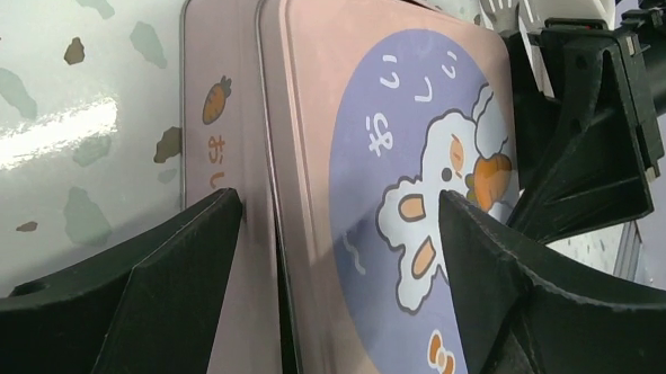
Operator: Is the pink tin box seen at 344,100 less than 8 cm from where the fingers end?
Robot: Yes
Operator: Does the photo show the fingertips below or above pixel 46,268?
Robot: Above
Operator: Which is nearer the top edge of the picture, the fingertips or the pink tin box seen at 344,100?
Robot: The pink tin box seen at 344,100
